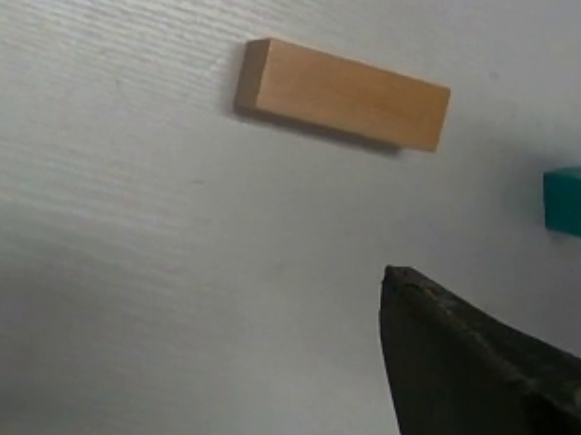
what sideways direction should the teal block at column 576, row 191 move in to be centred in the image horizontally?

Left

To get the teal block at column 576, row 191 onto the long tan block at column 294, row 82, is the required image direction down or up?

Up

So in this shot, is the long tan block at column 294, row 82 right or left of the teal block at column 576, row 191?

Left

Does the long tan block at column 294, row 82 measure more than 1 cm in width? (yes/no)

Yes

